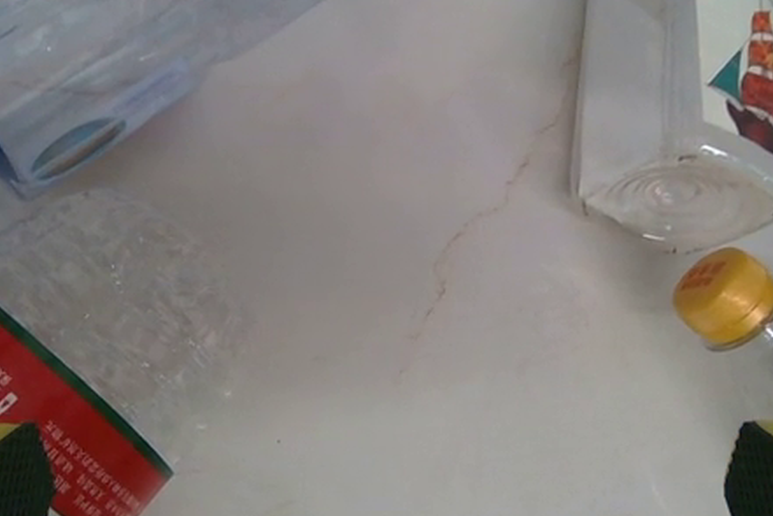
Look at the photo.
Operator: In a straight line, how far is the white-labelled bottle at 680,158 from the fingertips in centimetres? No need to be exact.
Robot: 15 centimetres
